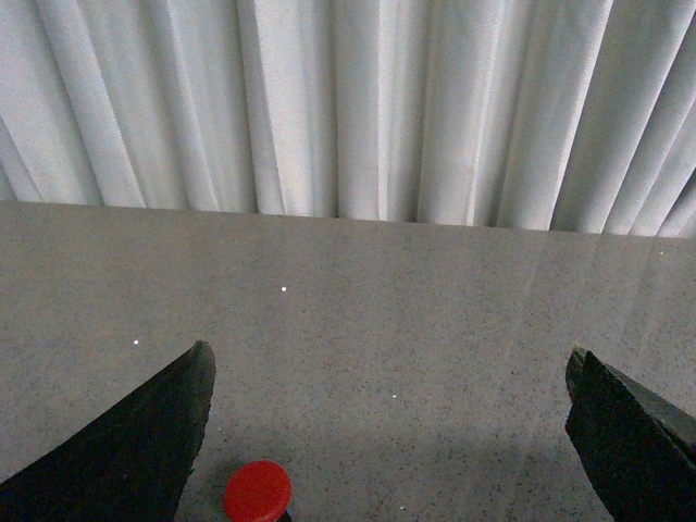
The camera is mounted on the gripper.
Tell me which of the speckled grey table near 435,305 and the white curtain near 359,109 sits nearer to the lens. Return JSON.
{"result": "speckled grey table"}
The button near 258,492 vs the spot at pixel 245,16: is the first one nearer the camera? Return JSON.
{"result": true}
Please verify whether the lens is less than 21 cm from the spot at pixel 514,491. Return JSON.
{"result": false}
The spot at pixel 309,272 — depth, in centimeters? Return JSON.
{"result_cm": 58.8}
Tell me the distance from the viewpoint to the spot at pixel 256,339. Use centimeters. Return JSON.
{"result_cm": 47.1}
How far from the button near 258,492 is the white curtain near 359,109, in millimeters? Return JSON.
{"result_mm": 509}
